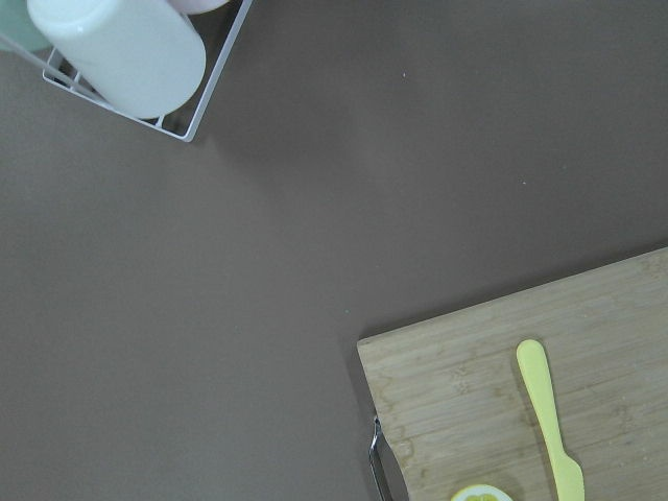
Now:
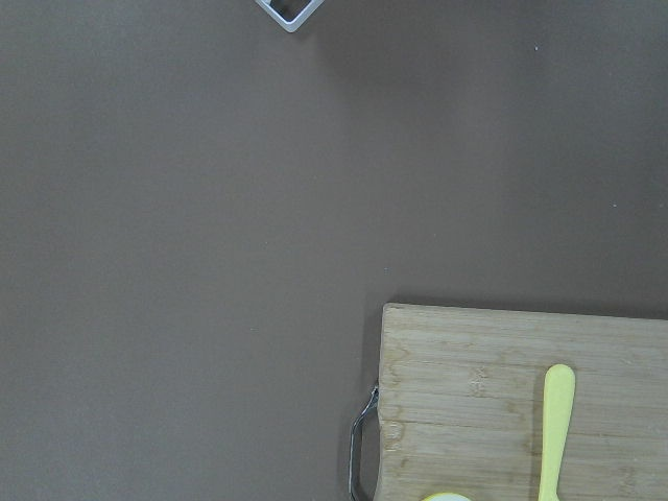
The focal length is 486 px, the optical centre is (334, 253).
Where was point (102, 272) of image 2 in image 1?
[109, 404]
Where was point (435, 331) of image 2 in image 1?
[407, 351]
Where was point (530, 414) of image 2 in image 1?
[516, 392]
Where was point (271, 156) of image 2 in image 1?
[213, 252]
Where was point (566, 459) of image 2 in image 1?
[562, 419]
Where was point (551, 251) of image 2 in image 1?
[483, 242]
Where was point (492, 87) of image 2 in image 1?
[378, 121]
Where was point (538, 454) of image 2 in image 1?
[536, 424]
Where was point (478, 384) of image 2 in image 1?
[461, 383]
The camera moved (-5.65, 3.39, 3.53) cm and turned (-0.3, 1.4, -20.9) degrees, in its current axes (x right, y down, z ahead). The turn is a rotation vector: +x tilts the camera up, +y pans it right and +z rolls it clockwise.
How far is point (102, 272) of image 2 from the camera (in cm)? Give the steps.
Match in image 1: (109, 404)
Lens distortion: small
Without the rotation = (109, 404) rotated by (0.3, -1.4, 20.9) degrees = (56, 310)
Shift in x = 56 - 102 = -46 px
Pixels from centre = 56 - 334 = -278 px
Depth = (focal length × move right - pixels from centre × move ahead) / shift = (486 × (-5.65) - (-278) × 3.53) / (-46) = (-2745.9 - (-981.34)) / (-46) = -1764.56 / (-46) = 38.4 cm
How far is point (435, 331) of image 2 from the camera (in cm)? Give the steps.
Match in image 1: (407, 351)
Lens distortion: small
Without the rotation = (407, 351) rotated by (0.3, -1.4, 20.9) degrees = (356, 366)
Shift in x = 356 - 435 = -79 px
Pixels from centre = 356 - 334 = 22 px
Depth = (focal length × move right - pixels from centre × move ahead) / shift = (486 × (-5.65) - 22 × 3.53) / (-79) = (-2745.9 - 77.66) / (-79) = -2823.56 / (-79) = 35.7 cm
